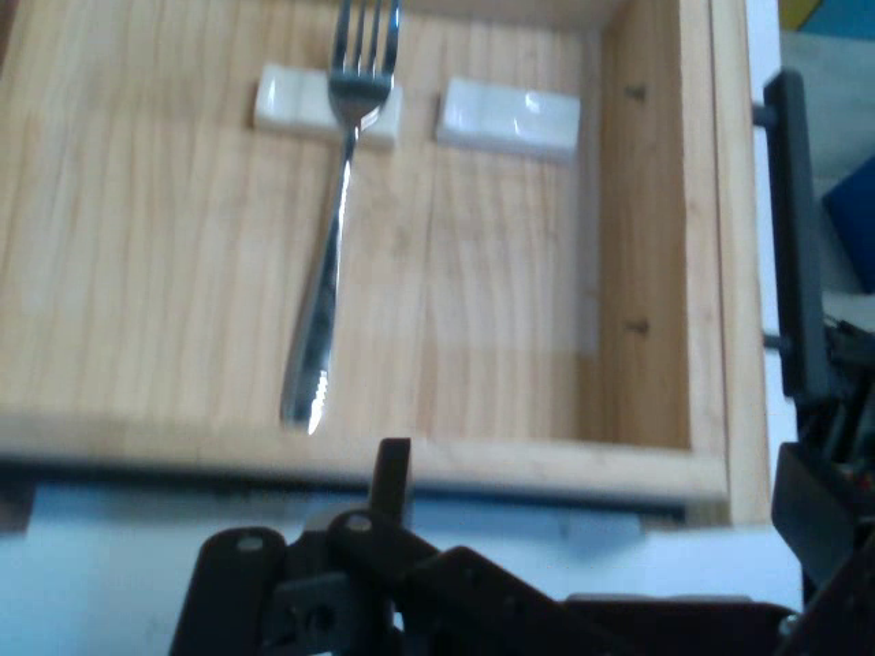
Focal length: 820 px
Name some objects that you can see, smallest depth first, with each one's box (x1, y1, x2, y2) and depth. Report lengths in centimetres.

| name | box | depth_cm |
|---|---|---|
| white rectangular block | [254, 63, 403, 148] | 42.5 |
| silver metal fork | [280, 0, 401, 435] | 42.5 |
| wooden drawer | [0, 0, 768, 521] | 42.9 |
| white rectangular block | [436, 78, 581, 160] | 43.8 |

